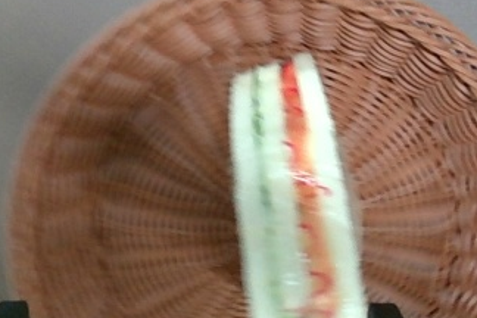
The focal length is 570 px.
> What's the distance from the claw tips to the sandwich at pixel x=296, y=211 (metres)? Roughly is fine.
The separation between the fingertips and the sandwich at pixel x=296, y=211 measures 0.10 m.
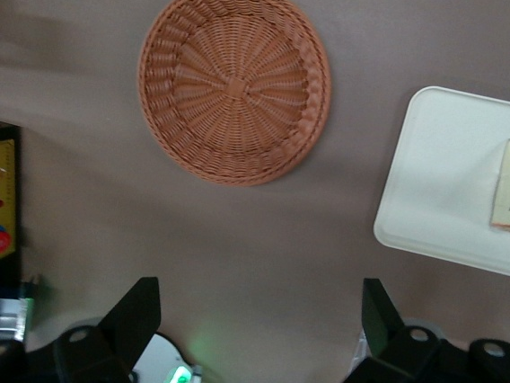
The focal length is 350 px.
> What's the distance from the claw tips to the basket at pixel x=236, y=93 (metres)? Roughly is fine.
The separation between the fingertips and the basket at pixel x=236, y=93 measures 0.43 m.
